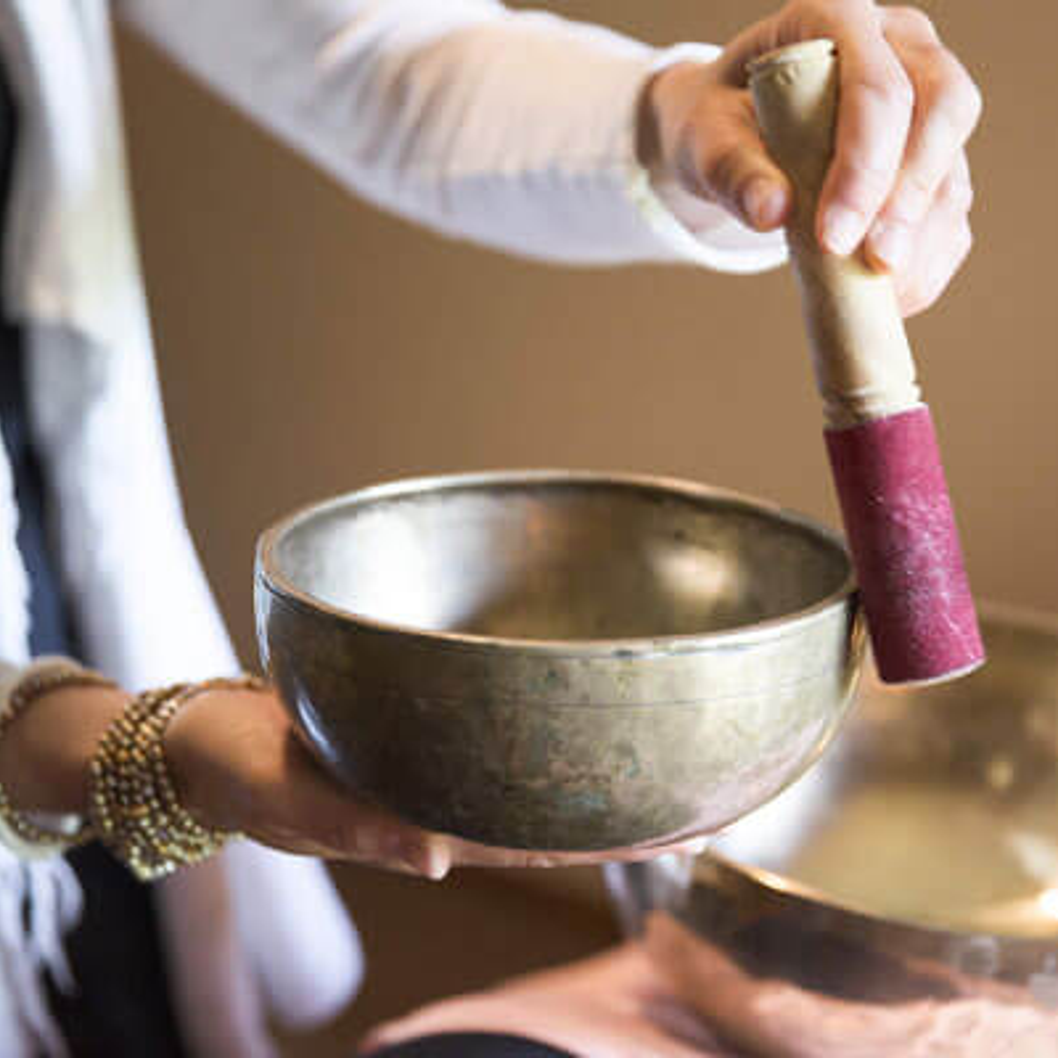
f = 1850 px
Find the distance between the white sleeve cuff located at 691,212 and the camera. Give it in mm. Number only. 752
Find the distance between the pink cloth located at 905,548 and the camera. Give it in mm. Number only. 568
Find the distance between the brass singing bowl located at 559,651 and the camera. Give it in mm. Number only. 514
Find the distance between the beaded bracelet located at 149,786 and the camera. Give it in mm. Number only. 658
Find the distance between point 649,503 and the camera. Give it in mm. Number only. 693
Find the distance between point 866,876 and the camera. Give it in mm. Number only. 834
